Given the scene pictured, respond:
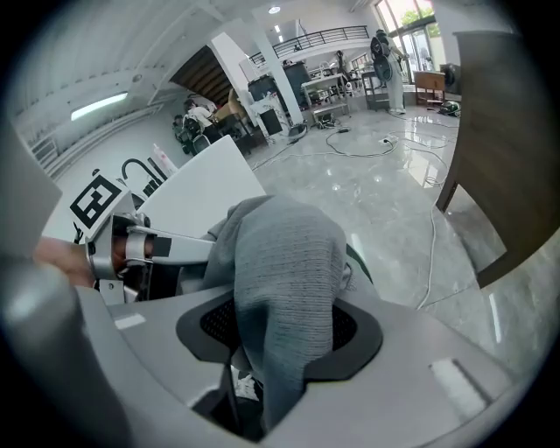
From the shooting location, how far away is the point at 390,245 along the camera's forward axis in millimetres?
452

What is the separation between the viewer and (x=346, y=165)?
0.920 m

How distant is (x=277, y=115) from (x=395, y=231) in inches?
88.95

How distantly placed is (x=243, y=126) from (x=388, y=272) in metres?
3.046

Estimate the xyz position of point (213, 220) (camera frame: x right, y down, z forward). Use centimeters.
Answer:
(-20.7, 0.5, 38.0)

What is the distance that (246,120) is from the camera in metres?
2.391

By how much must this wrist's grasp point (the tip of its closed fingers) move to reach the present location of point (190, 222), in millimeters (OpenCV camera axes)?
(-228, -42, 200)

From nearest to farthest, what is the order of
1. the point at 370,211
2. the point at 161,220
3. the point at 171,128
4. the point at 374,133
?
the point at 161,220 < the point at 370,211 < the point at 374,133 < the point at 171,128

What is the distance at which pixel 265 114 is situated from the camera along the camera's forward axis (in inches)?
71.68

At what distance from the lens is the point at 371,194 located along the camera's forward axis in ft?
2.145

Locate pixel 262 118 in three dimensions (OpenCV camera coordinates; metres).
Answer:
(-0.309, -1.644, 1.872)

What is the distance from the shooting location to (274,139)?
2.115 meters

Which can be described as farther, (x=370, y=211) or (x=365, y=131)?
(x=365, y=131)

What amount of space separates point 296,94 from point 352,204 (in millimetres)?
2668

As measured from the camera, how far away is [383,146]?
0.896m

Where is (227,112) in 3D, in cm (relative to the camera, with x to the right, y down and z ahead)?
(-102.1, -204.9, 206.1)

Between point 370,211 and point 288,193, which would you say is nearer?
point 370,211

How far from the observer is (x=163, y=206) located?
243 millimetres

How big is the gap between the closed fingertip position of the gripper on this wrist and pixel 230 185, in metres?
0.450

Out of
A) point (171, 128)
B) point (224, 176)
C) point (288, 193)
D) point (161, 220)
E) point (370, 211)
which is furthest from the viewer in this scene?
point (171, 128)

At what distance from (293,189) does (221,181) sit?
0.635m

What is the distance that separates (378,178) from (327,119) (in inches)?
67.55

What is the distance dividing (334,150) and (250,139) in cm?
204.9

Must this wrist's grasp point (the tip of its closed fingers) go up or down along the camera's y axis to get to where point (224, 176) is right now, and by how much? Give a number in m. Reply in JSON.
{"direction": "up", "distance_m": 0.206}

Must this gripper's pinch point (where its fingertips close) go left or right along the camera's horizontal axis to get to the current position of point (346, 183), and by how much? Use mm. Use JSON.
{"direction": "right", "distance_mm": 429}

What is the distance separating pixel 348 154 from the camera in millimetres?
1012

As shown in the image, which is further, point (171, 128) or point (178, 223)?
point (171, 128)
